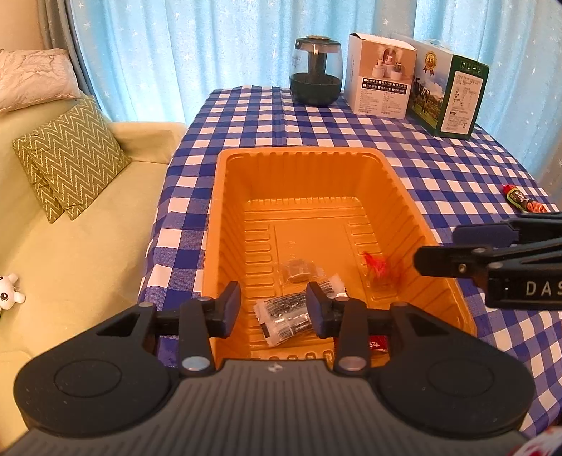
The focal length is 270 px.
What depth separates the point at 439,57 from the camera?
1.366 feet

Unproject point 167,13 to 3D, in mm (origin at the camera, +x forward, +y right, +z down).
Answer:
(666, -407, -779)

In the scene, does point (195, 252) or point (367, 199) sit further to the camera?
point (367, 199)

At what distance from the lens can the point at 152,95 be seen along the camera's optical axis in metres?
0.979

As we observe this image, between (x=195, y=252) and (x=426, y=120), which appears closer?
(x=195, y=252)

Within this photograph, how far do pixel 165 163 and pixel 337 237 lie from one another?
92.9cm

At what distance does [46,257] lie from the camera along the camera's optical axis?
0.664 m

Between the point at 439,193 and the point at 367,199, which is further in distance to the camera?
the point at 439,193

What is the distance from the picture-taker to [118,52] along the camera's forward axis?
809 millimetres

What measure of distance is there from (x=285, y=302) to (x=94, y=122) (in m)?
1.102

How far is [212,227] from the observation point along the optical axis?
9.35 inches

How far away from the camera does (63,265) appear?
0.654m

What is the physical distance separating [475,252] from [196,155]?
1.380 feet

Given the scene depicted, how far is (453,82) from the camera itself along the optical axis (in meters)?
0.419

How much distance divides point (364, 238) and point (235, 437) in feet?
1.001

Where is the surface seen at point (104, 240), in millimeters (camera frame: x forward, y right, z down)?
(741, -578, 44)

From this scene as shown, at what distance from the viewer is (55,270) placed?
63.7cm
